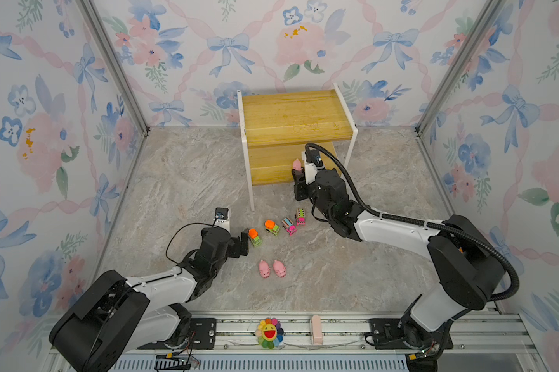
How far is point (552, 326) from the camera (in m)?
0.692
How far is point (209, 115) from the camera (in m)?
1.216
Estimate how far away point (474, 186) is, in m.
0.948
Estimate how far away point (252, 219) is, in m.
0.967
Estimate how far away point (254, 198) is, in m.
1.017
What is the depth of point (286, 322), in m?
0.788
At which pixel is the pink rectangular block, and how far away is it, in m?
(316, 320), 0.750 m
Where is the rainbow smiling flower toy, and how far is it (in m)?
(269, 332), 0.752 m
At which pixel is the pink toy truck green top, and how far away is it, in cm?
(301, 221), 93.8 cm
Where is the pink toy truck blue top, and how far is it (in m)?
(288, 224), 0.922 m
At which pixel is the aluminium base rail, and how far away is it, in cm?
(379, 340), 74.1 cm
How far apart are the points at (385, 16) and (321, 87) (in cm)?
30.6
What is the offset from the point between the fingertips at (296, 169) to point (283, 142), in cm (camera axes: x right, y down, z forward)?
-4.9, -7.5, -14.4
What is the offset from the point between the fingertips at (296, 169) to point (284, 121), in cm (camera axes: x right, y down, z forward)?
-4.4, -13.4, -9.9
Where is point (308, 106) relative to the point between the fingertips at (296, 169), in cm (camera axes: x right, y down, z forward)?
2.8, -18.2, -6.0
